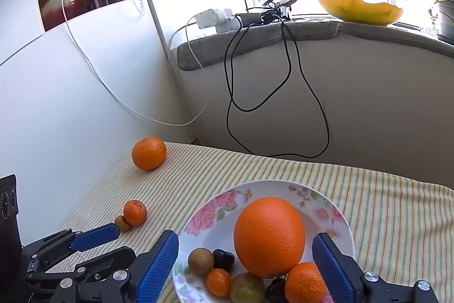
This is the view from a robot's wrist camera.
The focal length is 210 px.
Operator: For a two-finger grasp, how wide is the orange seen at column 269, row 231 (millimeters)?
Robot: 59
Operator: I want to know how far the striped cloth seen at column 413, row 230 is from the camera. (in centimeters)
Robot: 16.9
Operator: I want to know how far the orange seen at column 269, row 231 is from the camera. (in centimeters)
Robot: 15.3
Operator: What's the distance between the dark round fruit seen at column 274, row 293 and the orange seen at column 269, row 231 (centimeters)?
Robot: 5.5
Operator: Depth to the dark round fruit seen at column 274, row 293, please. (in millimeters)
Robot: 151
